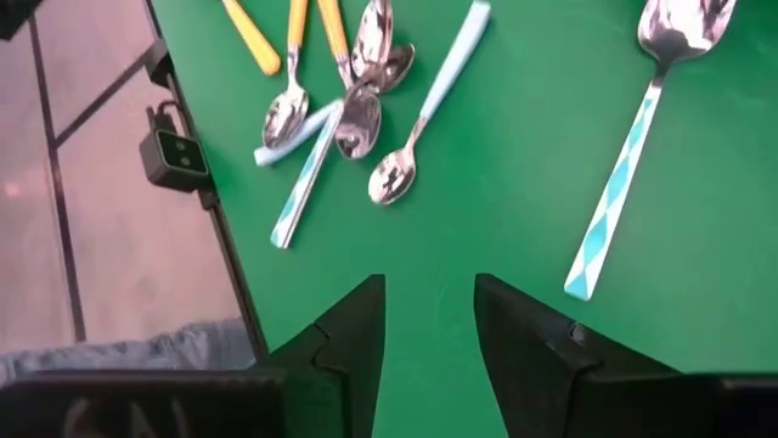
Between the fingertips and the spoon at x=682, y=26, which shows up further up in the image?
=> The spoon at x=682, y=26.
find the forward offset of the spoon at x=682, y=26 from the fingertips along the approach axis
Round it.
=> 14 cm.
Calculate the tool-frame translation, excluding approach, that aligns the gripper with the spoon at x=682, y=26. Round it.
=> Right: 15 cm and up: 8 cm.
